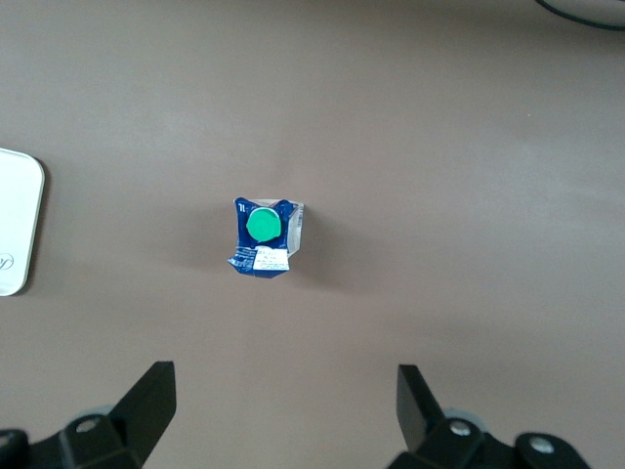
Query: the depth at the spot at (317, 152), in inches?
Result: 22 inches.
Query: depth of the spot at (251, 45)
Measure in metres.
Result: 0.55 metres.
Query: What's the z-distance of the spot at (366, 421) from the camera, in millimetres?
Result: 597 millimetres.
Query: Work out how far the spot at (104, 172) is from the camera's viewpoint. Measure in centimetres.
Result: 57 centimetres.
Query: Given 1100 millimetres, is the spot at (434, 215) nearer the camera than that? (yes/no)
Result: Yes.
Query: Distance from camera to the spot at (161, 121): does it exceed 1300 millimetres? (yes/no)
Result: No.
